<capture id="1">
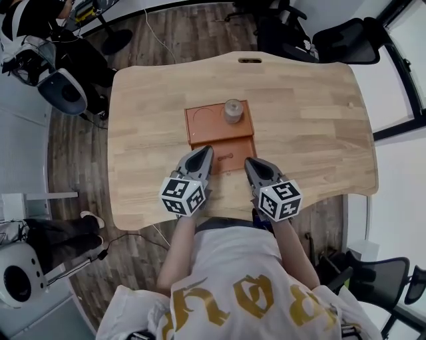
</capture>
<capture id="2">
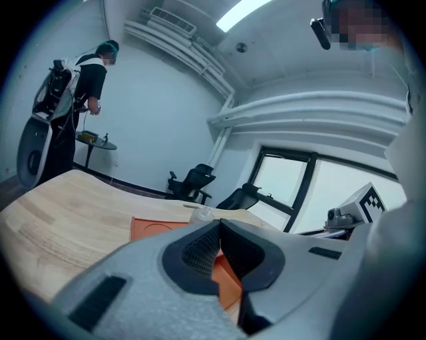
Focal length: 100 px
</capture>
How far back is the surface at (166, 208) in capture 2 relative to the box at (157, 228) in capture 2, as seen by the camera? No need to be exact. ~0.2 m
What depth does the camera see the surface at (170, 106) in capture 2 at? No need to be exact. ~1.7 m
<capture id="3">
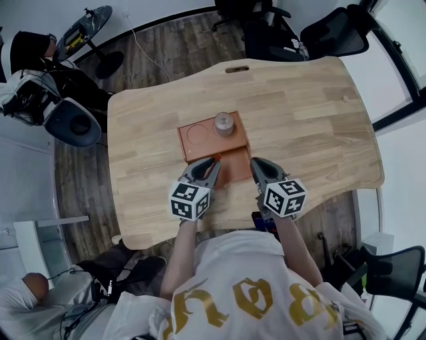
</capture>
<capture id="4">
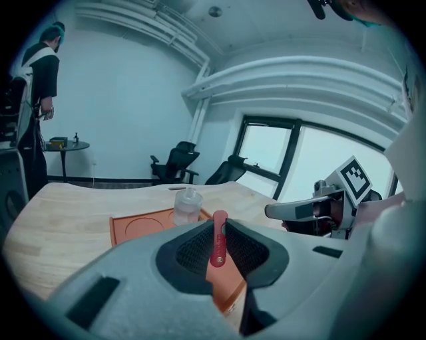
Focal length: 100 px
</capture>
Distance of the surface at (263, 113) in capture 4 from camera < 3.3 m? Yes
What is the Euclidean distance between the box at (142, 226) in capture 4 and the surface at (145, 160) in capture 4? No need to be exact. ~1.9 m
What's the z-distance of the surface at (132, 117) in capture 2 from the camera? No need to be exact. ~1.3 m
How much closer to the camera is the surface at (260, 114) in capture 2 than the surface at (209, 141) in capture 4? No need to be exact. 0.5 m
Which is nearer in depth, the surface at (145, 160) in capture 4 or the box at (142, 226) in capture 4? The box at (142, 226) in capture 4
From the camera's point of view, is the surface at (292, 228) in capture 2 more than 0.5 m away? Yes
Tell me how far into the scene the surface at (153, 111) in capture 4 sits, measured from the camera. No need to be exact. ~1.5 m
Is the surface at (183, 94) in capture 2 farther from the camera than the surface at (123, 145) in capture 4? Yes
